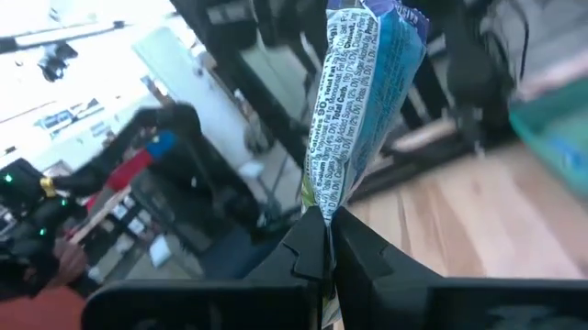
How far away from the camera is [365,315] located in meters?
0.063

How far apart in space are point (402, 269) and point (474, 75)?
0.549 m

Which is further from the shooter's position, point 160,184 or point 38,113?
point 38,113

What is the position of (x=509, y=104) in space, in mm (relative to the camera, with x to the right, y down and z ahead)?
(382, -112, 525)

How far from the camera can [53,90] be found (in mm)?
3643

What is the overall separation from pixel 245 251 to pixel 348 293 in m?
1.441

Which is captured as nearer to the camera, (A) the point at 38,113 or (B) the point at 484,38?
(B) the point at 484,38

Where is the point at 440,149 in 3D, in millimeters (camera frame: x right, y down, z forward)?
(302, -36, 614)

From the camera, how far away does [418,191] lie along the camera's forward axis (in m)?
0.588

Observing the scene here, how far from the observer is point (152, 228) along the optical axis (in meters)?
3.517

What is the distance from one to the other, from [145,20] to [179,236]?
2.926 meters

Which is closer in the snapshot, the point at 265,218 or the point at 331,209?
the point at 331,209

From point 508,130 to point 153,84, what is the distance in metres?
4.209

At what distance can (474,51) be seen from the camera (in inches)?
19.39

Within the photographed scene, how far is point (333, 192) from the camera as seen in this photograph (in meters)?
0.100

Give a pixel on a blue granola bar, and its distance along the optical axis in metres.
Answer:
(356, 101), 0.098 metres

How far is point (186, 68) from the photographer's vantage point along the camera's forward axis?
3915 mm

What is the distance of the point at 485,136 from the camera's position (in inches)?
21.84
